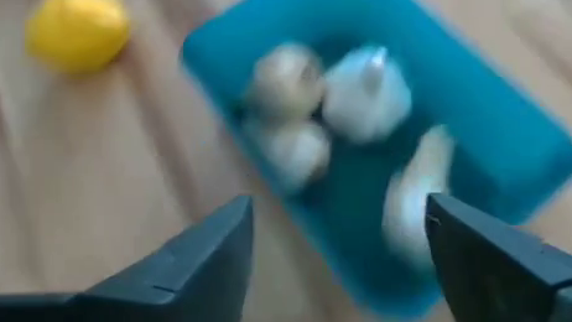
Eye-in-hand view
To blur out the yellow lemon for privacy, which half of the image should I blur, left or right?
left
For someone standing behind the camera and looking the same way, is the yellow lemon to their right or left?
left
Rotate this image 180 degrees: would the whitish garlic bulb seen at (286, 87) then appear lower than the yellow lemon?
no
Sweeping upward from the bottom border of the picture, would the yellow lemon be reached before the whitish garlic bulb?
no
